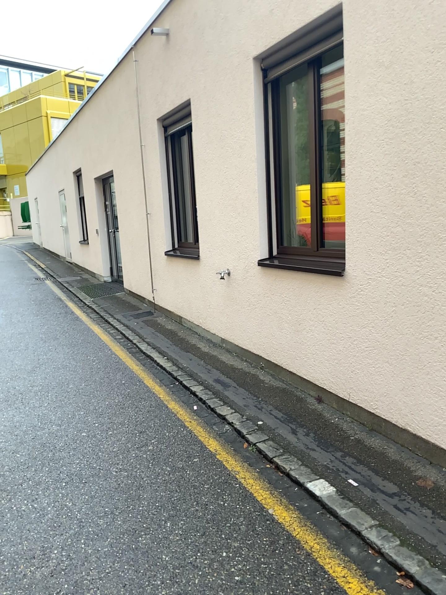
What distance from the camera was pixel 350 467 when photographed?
2887 mm

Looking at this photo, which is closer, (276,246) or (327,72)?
(327,72)

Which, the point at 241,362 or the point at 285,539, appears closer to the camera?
the point at 285,539

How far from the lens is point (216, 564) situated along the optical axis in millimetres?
2189

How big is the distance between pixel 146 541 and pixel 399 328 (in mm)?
1844

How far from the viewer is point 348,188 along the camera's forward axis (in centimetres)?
322

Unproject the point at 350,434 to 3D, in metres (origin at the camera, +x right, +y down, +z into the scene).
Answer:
(0.85, 0.95, 3.26)

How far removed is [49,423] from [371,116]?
3056 millimetres

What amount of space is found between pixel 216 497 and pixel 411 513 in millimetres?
1000

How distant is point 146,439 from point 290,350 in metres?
1.42

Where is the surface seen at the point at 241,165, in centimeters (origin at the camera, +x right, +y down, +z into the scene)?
(18, -116, 453)

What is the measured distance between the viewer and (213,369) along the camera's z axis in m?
4.67

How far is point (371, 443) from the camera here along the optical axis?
3.12 meters

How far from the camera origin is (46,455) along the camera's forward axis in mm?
3160

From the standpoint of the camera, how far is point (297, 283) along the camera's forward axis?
396 cm

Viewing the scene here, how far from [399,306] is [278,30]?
7.71 ft

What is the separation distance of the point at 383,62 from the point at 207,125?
93.1 inches

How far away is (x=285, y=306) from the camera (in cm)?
413

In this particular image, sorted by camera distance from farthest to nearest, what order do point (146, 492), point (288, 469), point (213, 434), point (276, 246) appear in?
point (276, 246) → point (213, 434) → point (288, 469) → point (146, 492)

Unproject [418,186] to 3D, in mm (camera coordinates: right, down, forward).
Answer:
(1077, -576, 2711)

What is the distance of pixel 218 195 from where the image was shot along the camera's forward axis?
4973 mm

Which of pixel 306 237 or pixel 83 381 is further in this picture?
pixel 83 381

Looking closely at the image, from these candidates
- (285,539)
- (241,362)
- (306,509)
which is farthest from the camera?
(241,362)
